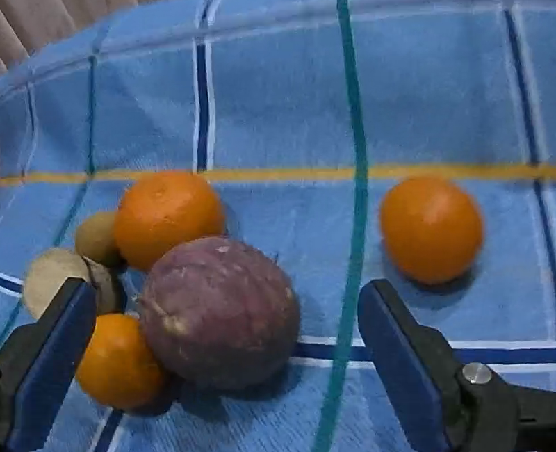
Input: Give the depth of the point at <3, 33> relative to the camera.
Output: Estimated at 0.655 meters.
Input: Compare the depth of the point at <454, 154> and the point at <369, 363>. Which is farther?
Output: That would be the point at <454, 154>.
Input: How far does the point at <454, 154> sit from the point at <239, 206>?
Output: They're about 0.099 meters apart.
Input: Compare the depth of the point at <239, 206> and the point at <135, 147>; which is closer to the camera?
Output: the point at <239, 206>
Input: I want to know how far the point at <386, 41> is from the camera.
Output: The point at <386, 41> sits about 0.177 meters away.
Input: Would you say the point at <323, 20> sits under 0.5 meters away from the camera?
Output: Yes
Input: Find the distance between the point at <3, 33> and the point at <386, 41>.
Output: Around 0.816 meters, point to point.
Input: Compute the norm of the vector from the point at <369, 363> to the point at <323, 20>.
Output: 0.153 meters or so.
